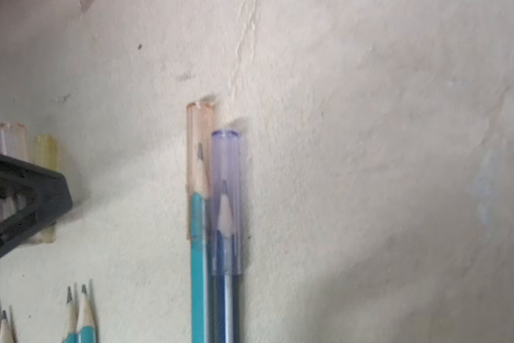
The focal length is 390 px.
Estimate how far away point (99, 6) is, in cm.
18.7
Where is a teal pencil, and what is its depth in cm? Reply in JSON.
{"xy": [85, 323], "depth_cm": 16.4}
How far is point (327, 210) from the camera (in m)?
0.13
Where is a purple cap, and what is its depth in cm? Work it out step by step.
Position in the image: (224, 139)
Edge pixels: (226, 130), (226, 274)
Size in pixels = 274 − 130 = 144 px
Physical size ≈ 5.0 cm
Distance from the camera = focal length × physical size / size in pixels = 390 × 5.0 / 144 = 13.5 cm
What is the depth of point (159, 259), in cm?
15.6
